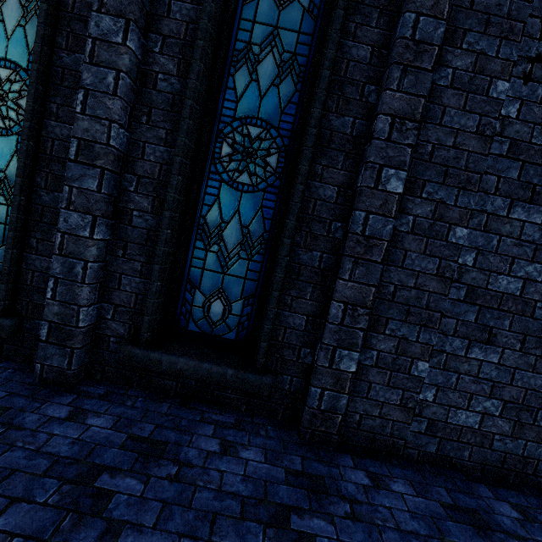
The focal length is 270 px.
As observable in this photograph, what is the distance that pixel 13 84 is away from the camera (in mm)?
3199

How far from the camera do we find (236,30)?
313 centimetres

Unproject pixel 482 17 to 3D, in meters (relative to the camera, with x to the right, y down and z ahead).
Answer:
(2.10, -2.52, 2.69)

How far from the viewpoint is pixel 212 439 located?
2.71 m

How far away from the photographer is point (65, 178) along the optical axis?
2785 millimetres

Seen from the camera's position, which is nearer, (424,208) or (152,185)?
(424,208)

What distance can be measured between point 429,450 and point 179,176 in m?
4.16

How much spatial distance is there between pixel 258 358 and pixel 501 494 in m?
2.94

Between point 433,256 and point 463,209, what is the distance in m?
0.57

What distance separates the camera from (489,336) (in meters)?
2.96

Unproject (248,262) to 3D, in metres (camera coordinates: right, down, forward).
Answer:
(-0.28, -0.10, 3.35)

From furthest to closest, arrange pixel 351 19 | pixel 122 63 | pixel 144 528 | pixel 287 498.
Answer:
pixel 351 19 → pixel 122 63 → pixel 287 498 → pixel 144 528

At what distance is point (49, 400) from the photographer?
2738 millimetres

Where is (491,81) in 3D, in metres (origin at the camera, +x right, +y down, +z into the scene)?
(2.23, -1.91, 2.74)

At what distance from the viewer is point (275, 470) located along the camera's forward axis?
2.52m

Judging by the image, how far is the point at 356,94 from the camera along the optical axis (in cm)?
295

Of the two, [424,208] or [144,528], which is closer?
[144,528]

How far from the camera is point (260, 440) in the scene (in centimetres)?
285

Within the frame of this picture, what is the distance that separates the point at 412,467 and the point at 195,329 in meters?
2.91

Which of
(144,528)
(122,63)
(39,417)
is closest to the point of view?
(144,528)

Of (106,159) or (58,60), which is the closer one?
(106,159)

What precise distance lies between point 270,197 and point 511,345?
3156mm

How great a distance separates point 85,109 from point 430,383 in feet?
15.2
